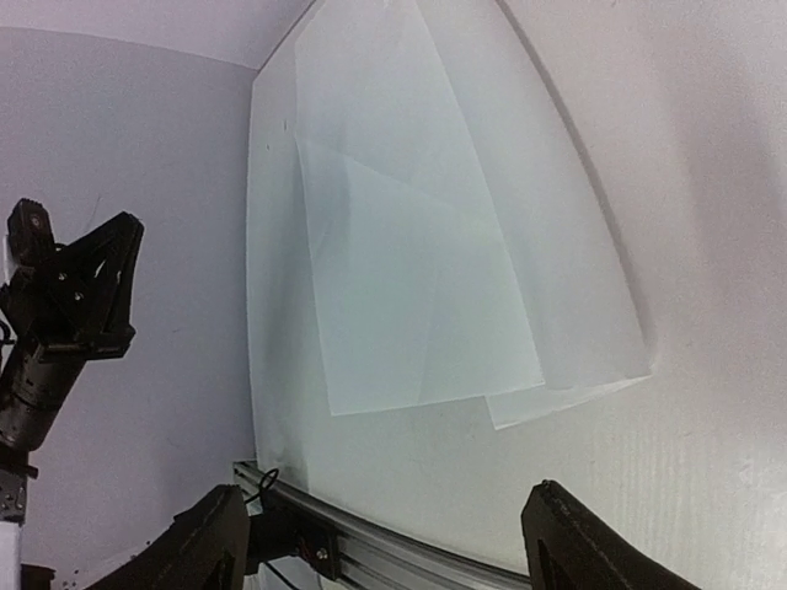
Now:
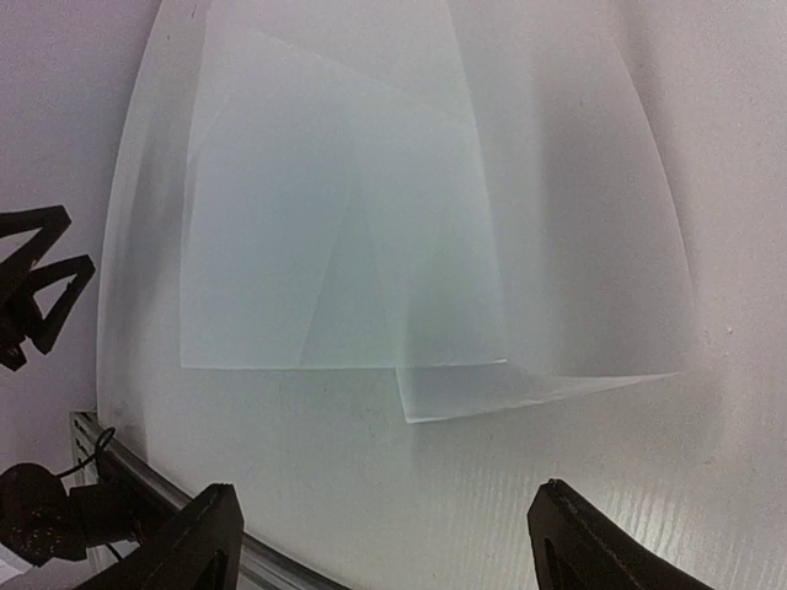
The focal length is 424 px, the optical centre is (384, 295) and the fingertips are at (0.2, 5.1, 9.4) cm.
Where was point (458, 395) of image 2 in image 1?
[524, 407]
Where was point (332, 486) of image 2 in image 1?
[454, 482]
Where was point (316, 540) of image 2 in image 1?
[446, 524]
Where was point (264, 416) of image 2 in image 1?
[401, 441]
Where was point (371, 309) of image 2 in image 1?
[463, 358]
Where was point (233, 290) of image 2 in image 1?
[364, 355]
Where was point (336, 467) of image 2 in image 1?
[455, 468]
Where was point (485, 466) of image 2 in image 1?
[549, 451]
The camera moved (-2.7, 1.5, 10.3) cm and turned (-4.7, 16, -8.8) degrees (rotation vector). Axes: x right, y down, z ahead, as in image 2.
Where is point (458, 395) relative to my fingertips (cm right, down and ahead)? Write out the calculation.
Match in image 1: (524, 407)
Lens distortion: too large to triangulate
Estimated depth ≈ 18.0 cm
Right of the camera = (x - centre x) * depth / focal length = (458 - 384) * 18.0 / 424 = 3.1 cm
Down from the camera = (y - centre y) * depth / focal length = (395 - 295) * 18.0 / 424 = 4.2 cm
From the fingertips = (right, down, depth) - fingertips = (3.1, 4.2, 18.0) - (0.2, 5.1, 9.4) = (2.9, -0.9, 8.6) cm
If I closed now, would that point be between the fingertips? no
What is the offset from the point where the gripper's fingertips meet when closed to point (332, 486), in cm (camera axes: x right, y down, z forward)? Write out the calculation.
Match in image 1: (454, 482)
Lens distortion: too large to triangulate
Estimated depth ≈ 21.7 cm
Right of the camera ≈ -2.9 cm
Down from the camera ≈ 10.5 cm
From the fingertips = (right, down, depth) - fingertips = (-2.9, 10.5, 21.7) - (0.2, 5.1, 9.4) = (-3.1, 5.4, 12.3) cm
If I closed now, would that point be between the fingertips? no
